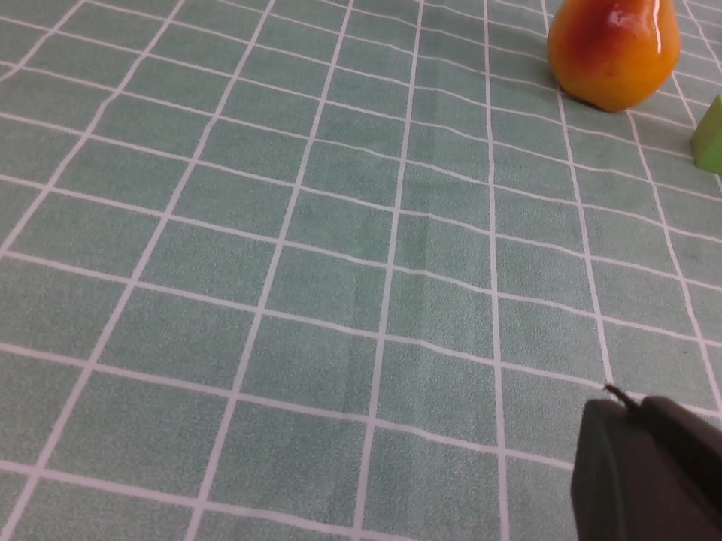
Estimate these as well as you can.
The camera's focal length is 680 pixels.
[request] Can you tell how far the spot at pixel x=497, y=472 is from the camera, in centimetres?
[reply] ~24.0 cm.
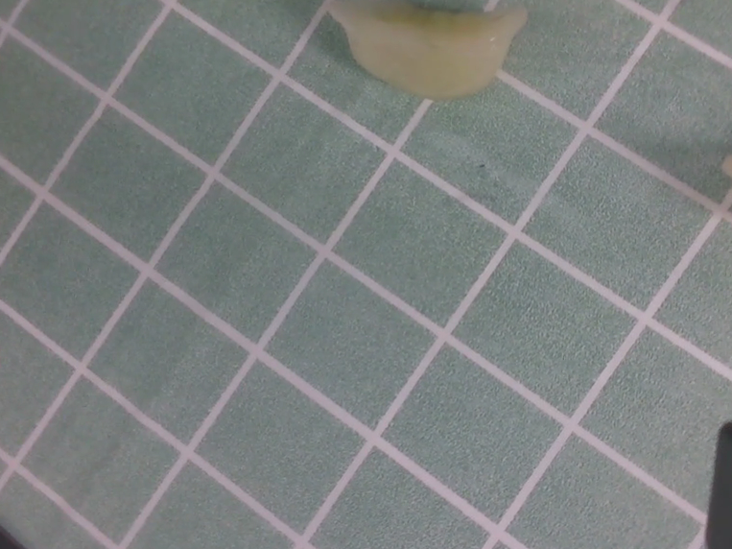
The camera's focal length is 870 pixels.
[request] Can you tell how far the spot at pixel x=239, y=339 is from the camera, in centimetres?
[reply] ~29.6 cm.
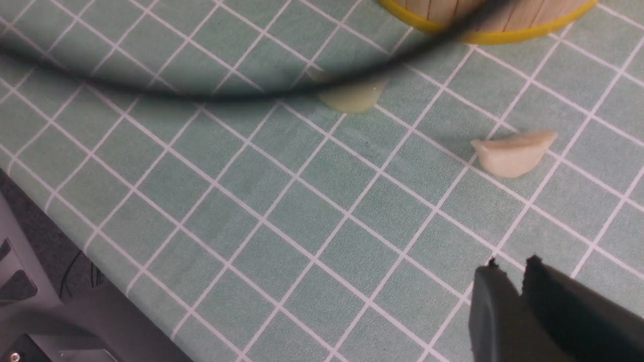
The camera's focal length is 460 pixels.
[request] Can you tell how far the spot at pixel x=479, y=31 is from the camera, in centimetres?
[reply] ~33.7 cm.
